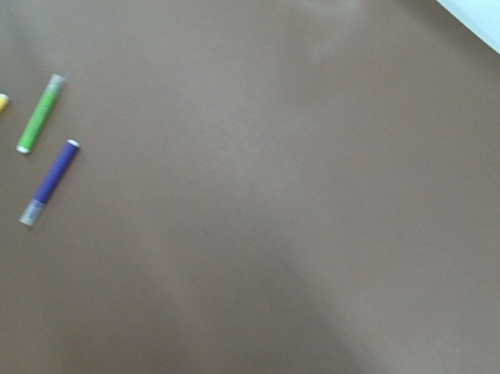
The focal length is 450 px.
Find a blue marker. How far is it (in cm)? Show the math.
Position in the image: (69, 150)
Opposite edges: (25, 223), (75, 141)
Apparent span = √((75 − 25)² + (223 − 141)²) = 96 px
True span ≈ 13.0 cm
Depth = focal length × true span ÷ apparent span = 450 × 13.0 ÷ 96 = 60.9 cm
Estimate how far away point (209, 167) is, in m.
0.56
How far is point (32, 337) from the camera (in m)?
0.55
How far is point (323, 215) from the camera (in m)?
0.49
